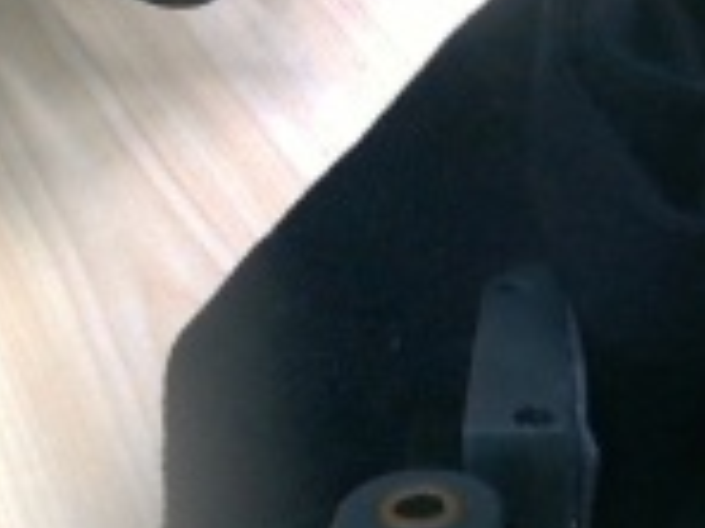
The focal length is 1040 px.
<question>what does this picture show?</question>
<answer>a blurry close-up of a large dark shape with a blocky dark part and a round piece with a hole near the bottom, over a pale wood-grain surface.</answer>
<question>Estimate how far from the lens the point seen at x=602, y=116 is. A rough figure will do. Don't use digits.</question>
<answer>Three inches.</answer>
<question>Measure pixel x=40, y=35 to the point seen at x=602, y=116, straight line. A rough figure will do. Don't use digits.</question>
<answer>Eight inches.</answer>
<question>How far is pixel x=92, y=149 away from pixel x=645, y=126? A rough figure will do. Don't use digits.</question>
<answer>Seven inches.</answer>
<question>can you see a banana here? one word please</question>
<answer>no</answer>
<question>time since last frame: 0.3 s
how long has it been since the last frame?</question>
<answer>0.3 s</answer>
<question>Would you say pixel x=645, y=126 sits under 8 inches away from the camera? Return a boolean.</question>
<answer>True</answer>
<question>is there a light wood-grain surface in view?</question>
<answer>yes, on the left</answer>
